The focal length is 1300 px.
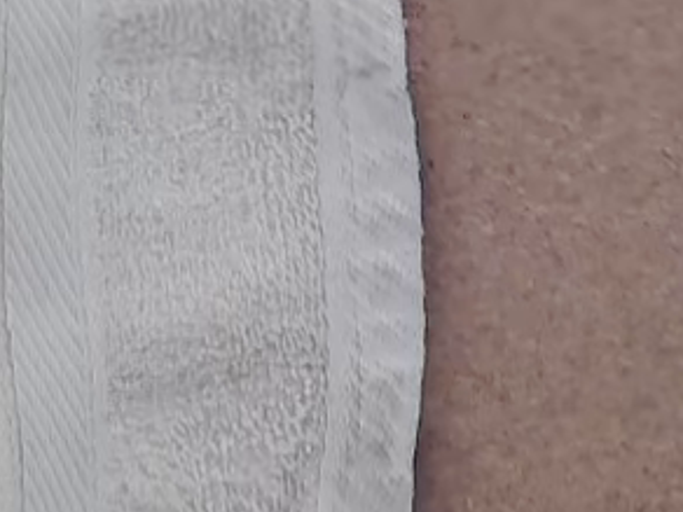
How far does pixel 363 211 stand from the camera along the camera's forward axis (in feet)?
0.788

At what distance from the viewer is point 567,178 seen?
0.240 m

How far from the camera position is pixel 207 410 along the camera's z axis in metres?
0.240

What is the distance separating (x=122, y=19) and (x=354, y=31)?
0.160 feet

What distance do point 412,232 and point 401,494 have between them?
0.158ft

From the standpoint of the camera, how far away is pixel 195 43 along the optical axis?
0.254 m

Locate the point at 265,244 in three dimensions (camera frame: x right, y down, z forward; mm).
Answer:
(-14, -2, 243)

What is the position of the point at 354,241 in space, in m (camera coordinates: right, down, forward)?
(0.002, -0.003, 0.239)

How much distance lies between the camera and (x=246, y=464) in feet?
0.776

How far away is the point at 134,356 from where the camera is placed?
24.4 centimetres

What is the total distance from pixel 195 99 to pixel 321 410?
0.066 m

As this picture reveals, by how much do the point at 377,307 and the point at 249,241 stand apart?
0.028 meters

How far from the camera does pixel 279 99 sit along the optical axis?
248mm

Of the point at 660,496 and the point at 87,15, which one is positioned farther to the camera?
the point at 87,15

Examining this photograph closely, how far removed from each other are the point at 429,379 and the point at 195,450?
0.046 m

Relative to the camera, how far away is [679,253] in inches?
9.20

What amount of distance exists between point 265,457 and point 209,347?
0.023 m

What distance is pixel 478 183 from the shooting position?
0.243 metres

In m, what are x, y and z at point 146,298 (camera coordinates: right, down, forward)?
(-0.038, 0.008, 0.245)
